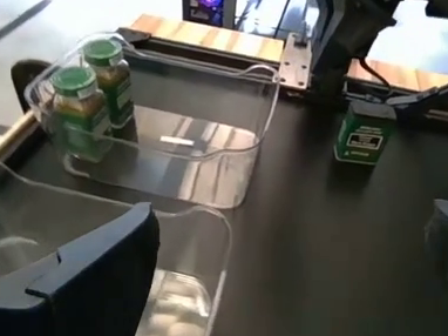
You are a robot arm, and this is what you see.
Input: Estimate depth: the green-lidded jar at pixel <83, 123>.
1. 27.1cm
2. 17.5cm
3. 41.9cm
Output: 3.
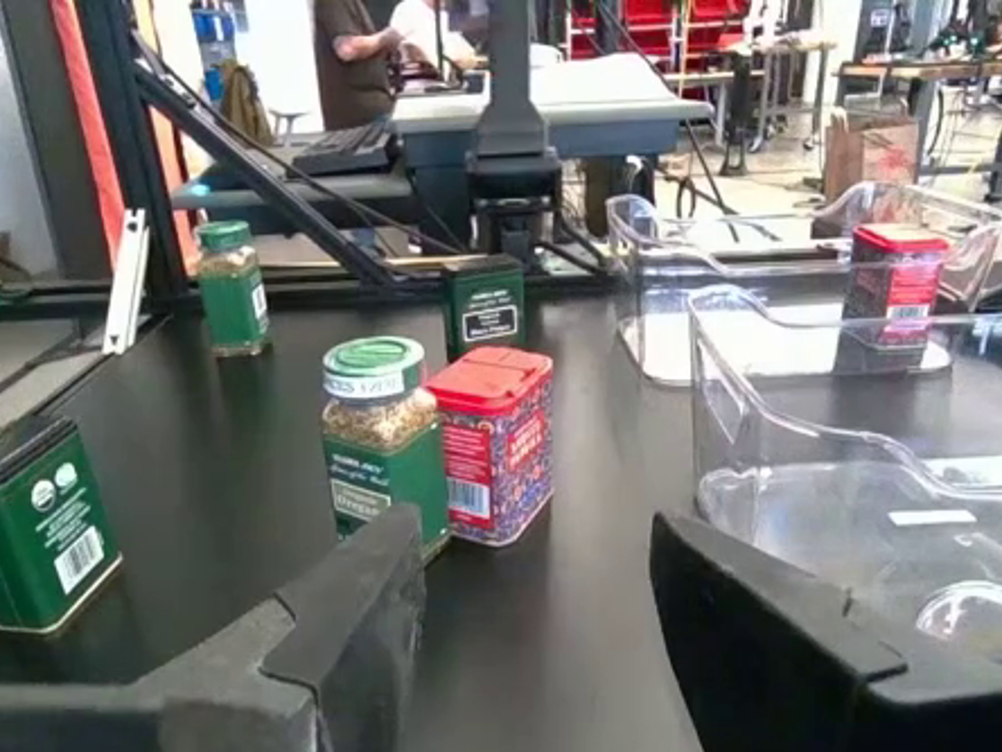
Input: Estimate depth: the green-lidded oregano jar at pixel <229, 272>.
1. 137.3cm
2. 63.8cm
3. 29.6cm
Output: 2.
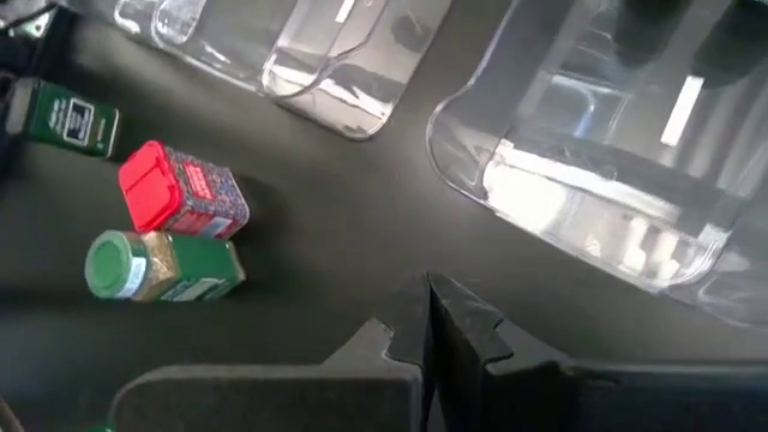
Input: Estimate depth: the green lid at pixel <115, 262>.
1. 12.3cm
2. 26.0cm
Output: 2.
